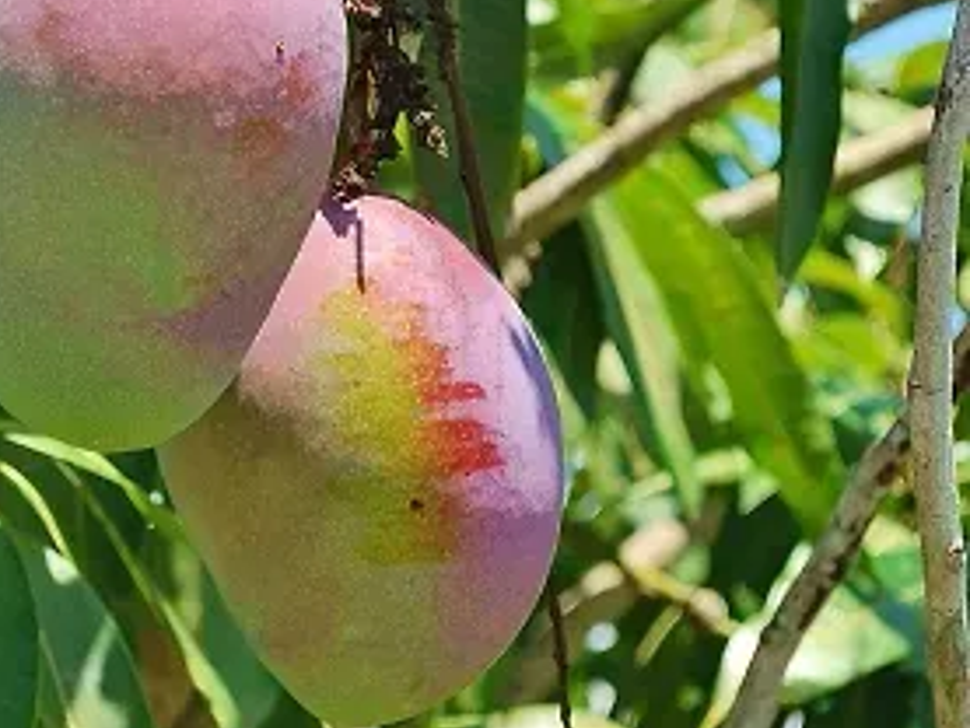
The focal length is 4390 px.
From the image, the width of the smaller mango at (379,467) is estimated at 75 mm.
